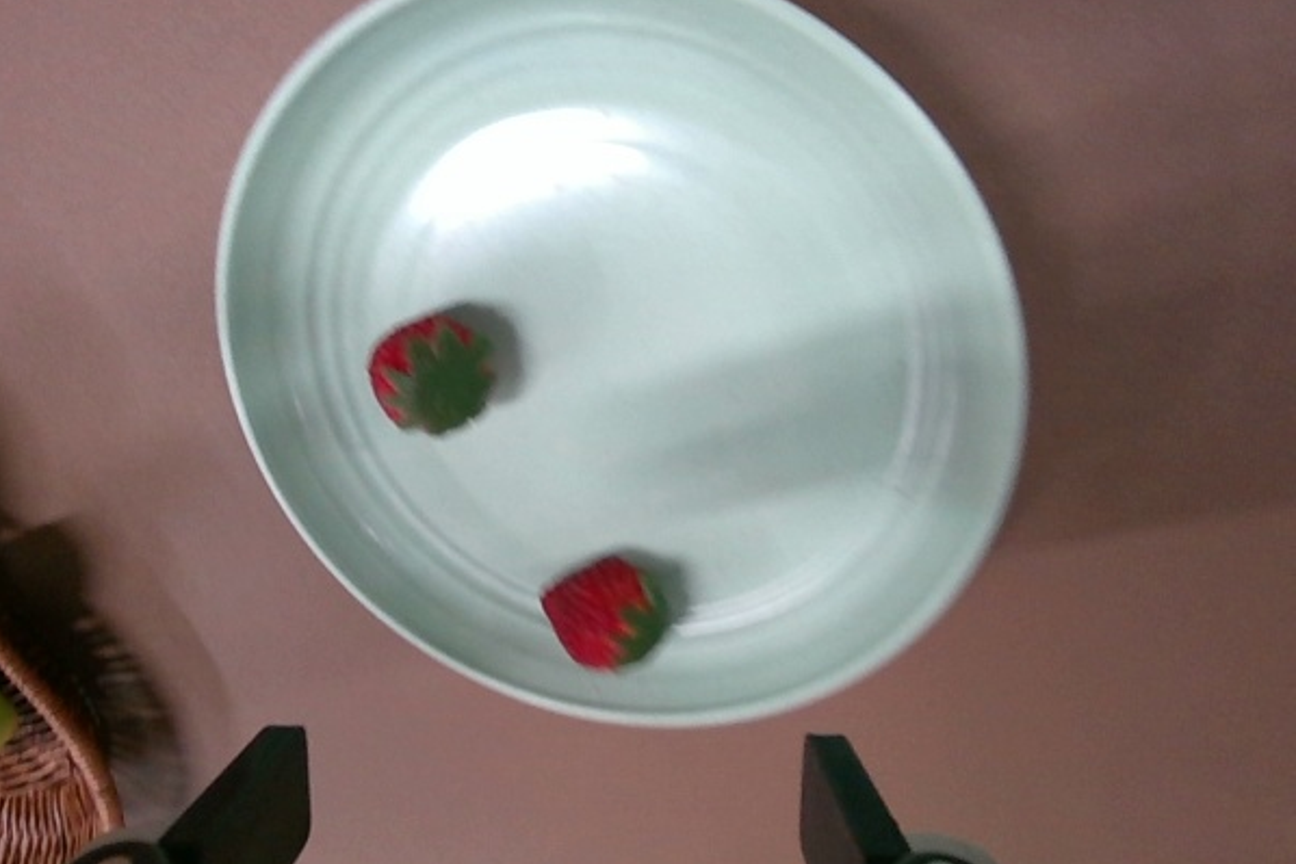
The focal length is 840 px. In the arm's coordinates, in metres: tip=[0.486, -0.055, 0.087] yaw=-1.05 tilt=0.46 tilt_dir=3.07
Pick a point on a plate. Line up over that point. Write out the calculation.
Plate: at (820, 263)
Spot straight below the gripper: (653, 544)
Error right in the picture ≈ 0.039 m
Error up in the picture ≈ 0.084 m
Picture right, in the arm's axes = (cos(yaw), sin(yaw)) = (cos(-1.05), sin(-1.05)) = (0.498, -0.867)
Picture up, in the arm's axes = (-sin(yaw), cos(yaw)) = (0.867, 0.498)
Move = error right × picture right + error up × picture up = 0.039 × (0.498, -0.867) + 0.084 × (0.867, 0.498) = (0.092, 0.008) m
Target = tip + move = (0.486, -0.055) + (0.092, 0.008) = (0.578, -0.047) m
Length of the move = √(0.092² + 0.008²) = 0.092 m
Lined up before the move (within 0.02 m)? 0.092 ≥ 0.02, so no
